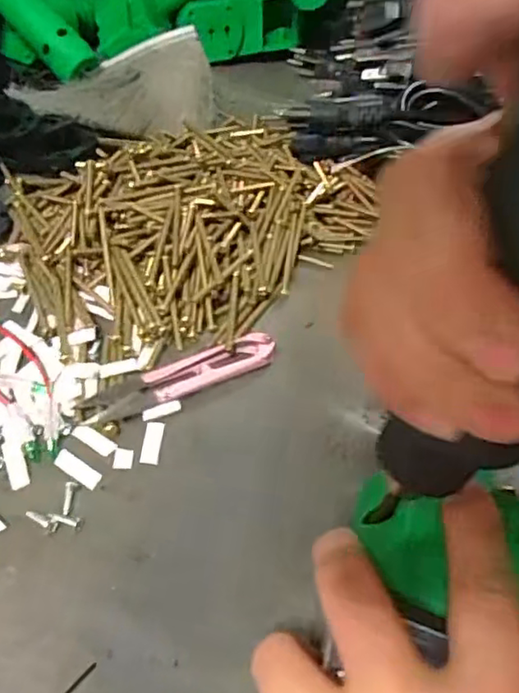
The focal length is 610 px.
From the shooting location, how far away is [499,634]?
16.3 cm

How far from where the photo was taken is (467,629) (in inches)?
6.59

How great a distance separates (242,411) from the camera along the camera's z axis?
28.7cm

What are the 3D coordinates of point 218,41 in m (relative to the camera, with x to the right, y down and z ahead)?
(-0.040, -0.276, 0.548)

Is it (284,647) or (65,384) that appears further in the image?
(65,384)

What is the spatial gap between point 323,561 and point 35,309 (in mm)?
204

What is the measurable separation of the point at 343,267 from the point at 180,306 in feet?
0.363

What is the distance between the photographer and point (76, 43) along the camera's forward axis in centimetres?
43.6

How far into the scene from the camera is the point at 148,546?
232mm

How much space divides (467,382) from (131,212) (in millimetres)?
248

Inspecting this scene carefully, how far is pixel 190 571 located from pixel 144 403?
7.8 centimetres

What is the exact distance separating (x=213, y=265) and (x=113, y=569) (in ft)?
0.544

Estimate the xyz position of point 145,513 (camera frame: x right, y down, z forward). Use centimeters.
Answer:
(-4.7, 6.7, 24.2)

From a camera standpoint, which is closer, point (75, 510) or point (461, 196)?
point (461, 196)

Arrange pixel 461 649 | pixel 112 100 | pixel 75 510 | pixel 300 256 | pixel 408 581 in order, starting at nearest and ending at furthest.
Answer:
1. pixel 461 649
2. pixel 408 581
3. pixel 75 510
4. pixel 300 256
5. pixel 112 100

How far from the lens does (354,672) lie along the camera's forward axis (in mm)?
157

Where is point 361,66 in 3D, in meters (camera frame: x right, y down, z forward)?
(0.075, -0.214, 0.476)

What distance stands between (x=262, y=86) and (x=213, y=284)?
0.981 ft

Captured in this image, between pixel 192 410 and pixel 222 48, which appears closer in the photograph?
pixel 192 410

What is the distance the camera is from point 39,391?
270 mm

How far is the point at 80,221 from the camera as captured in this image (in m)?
0.331

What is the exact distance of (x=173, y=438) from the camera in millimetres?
268

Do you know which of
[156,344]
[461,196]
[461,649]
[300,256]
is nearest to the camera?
[461,196]
